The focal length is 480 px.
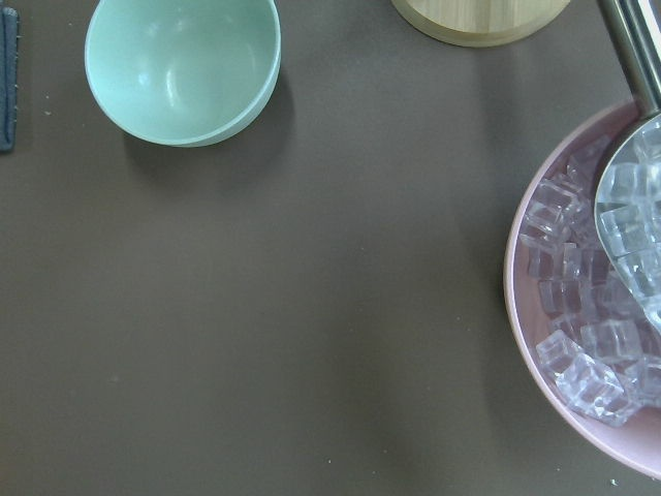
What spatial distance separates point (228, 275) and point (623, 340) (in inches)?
10.19

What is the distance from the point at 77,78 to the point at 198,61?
0.351 ft

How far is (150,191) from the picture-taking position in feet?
1.212

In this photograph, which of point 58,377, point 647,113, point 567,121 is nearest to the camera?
point 647,113

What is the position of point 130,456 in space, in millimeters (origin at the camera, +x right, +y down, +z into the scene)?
(-150, 156, 356)

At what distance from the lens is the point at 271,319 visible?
351 mm

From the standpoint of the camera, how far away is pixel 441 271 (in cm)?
33.9

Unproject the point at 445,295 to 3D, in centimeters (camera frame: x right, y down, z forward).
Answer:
(8.1, 3.4, 33.8)

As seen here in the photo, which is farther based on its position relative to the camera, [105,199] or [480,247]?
[105,199]

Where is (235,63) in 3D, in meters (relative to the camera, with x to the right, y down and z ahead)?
(-0.072, -0.137, 0.357)

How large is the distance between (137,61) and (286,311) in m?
0.213

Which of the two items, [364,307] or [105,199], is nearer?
[364,307]

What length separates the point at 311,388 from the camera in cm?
34.4

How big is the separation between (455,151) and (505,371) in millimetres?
158

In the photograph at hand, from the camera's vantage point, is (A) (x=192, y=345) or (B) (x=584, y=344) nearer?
(B) (x=584, y=344)

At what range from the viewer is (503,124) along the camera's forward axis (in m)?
0.342

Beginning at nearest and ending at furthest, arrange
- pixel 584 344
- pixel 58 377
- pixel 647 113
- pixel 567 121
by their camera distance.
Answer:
1. pixel 647 113
2. pixel 584 344
3. pixel 567 121
4. pixel 58 377

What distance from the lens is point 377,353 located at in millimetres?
340

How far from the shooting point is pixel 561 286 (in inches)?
11.95

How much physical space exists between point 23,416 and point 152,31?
12.19 inches

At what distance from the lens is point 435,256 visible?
0.341 m

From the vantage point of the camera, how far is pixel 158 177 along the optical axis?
1.212 feet

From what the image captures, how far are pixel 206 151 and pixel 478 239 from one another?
0.700 ft
